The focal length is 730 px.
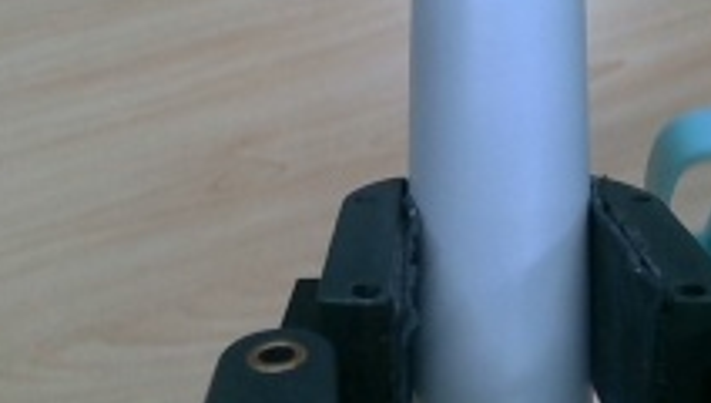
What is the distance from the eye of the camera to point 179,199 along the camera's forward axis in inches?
11.96

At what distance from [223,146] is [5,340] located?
11.2 centimetres

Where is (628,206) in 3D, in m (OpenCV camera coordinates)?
(0.035, 0.001, 0.089)

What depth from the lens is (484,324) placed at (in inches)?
3.44

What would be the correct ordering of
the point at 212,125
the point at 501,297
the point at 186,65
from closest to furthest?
the point at 501,297
the point at 212,125
the point at 186,65

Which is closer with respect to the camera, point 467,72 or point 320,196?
point 467,72

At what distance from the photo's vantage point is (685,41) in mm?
351

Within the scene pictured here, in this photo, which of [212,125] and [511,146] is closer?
[511,146]

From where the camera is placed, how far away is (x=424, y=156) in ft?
0.30

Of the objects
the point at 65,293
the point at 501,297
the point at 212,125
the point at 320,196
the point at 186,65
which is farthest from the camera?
the point at 186,65

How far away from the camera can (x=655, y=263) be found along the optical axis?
0.247ft

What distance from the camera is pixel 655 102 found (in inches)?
12.90

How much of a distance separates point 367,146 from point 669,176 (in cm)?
13.8

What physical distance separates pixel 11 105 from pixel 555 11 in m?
0.30

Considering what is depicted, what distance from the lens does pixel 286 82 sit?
13.40 inches

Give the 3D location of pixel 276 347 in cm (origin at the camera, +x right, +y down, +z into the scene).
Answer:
(-0.8, 1.4, 7.2)

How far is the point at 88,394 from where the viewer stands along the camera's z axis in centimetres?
25.8

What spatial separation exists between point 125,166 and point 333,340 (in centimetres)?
26.0

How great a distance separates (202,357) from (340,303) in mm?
203

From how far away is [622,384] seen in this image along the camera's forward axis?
0.08m

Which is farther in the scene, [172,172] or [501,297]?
[172,172]

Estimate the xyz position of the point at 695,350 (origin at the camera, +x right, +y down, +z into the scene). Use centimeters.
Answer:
(3.4, 1.5, 7.1)

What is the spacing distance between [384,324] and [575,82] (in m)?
0.04
